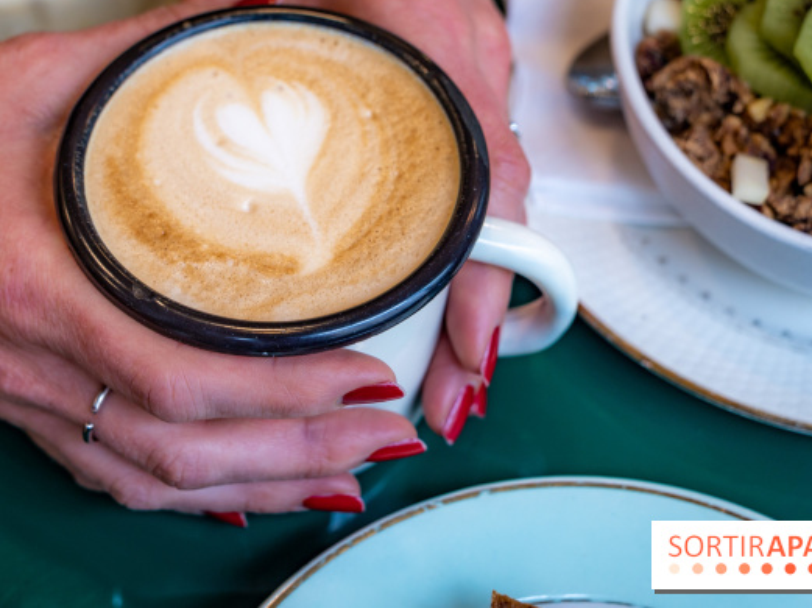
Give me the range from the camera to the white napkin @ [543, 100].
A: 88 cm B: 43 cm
B
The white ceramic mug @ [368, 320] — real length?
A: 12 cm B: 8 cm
A
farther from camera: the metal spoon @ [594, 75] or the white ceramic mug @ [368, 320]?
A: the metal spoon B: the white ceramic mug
A
